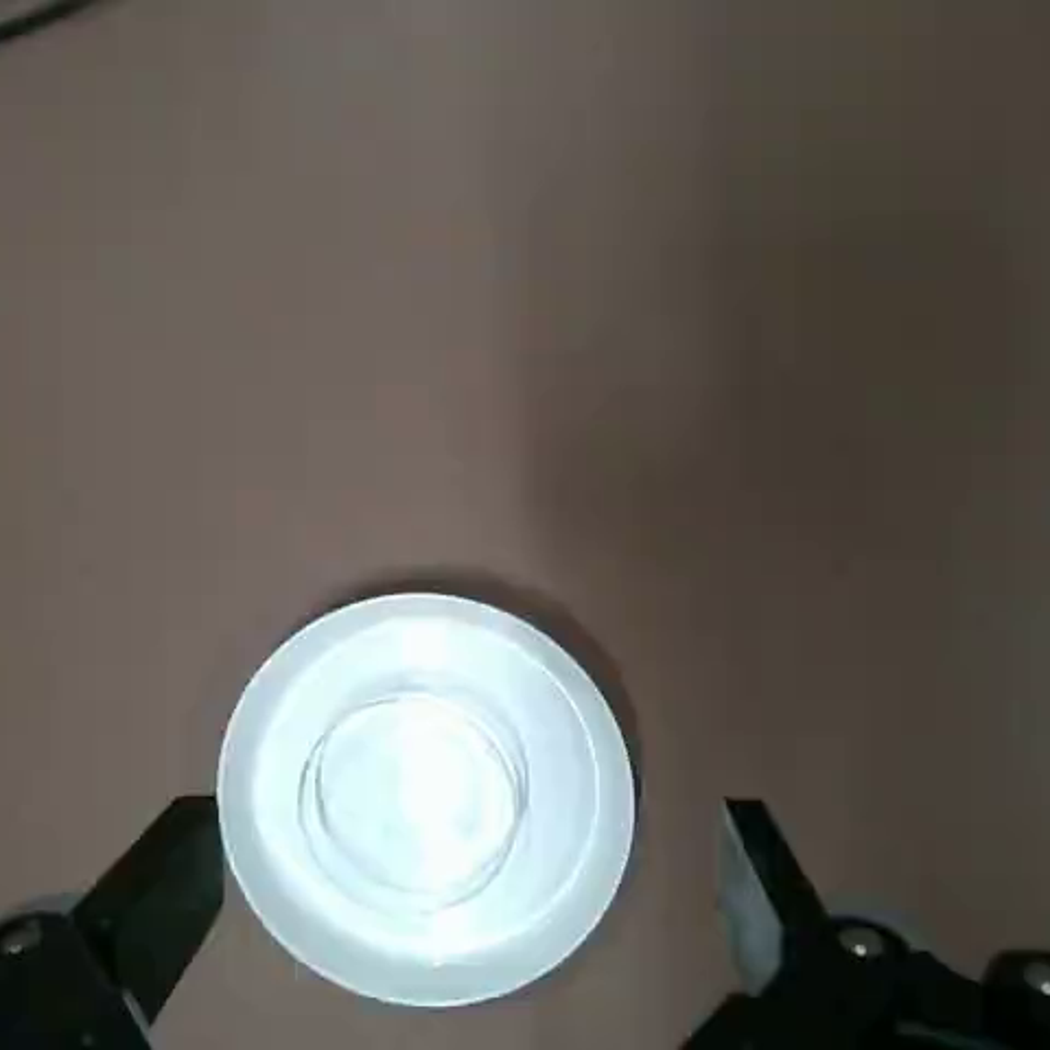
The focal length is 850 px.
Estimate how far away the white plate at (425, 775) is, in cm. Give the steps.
Physical span ≈ 18.7 cm
Edge pixels: (426, 593), (426, 1005)
Span in the image = 1005 − 593 = 412 px
Depth = focal length × physical span / span in the image = 850 × 18.7 / 412 = 38.6 cm
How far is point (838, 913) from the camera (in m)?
0.381
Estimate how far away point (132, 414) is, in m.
0.393
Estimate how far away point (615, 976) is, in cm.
39.0
